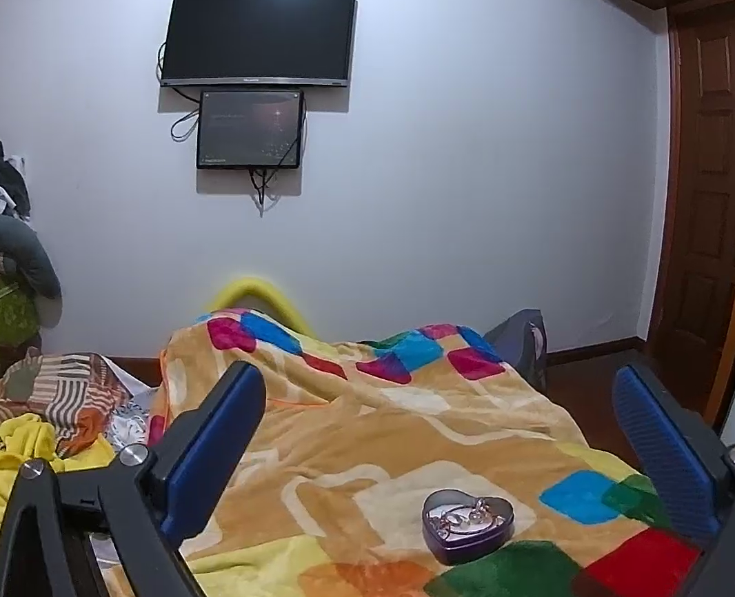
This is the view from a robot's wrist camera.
**Question:** Tell me the distance from the viewpoint to the colourful blanket near [369, 442].
**Answer:** 0.56 m

**Question:** Could you estimate how much farther the wooden door near [707, 243] is from the camera than the purple heart-shaped tin near [468, 524]?
**Answer:** 1.17 m

**Question:** i need the depth for the TV near [259, 32]
**Answer:** 1.31 m

**Question:** Tell me the distance between the camera and pixel [338, 179].
**Answer:** 1.60 m

